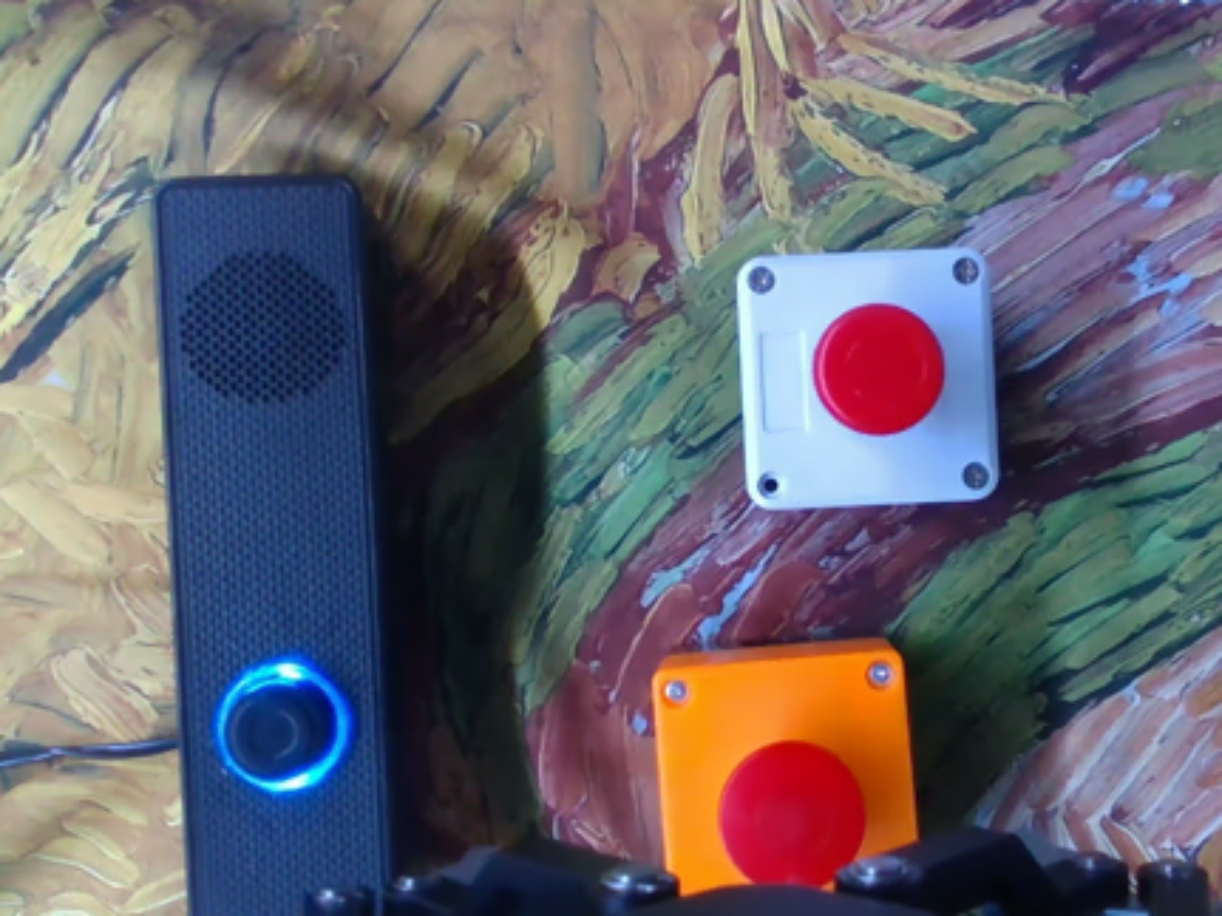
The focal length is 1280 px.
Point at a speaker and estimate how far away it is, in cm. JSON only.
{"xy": [256, 233], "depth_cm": 36.4}
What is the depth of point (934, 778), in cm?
42.3
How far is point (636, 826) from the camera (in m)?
0.419
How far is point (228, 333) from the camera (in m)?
0.364
